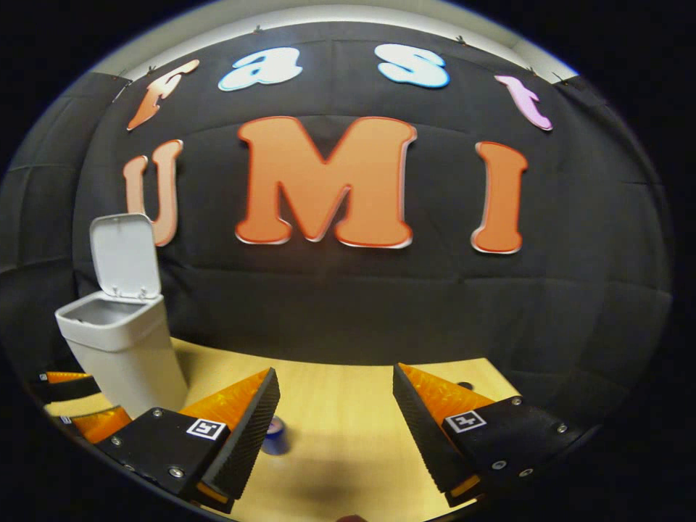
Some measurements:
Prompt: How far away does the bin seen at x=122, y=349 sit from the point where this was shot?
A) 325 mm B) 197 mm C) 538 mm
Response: B

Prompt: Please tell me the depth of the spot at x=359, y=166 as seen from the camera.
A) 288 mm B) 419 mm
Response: B

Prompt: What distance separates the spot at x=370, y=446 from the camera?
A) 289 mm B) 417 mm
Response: A

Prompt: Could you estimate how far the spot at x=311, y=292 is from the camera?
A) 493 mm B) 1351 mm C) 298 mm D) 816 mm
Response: A

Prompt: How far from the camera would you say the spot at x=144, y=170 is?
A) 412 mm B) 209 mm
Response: A

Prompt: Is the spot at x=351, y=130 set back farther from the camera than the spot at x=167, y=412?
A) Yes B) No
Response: A

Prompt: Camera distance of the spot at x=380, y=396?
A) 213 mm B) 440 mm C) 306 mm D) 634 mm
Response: B

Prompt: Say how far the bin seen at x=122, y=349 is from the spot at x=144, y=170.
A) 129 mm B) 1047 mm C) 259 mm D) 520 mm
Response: D

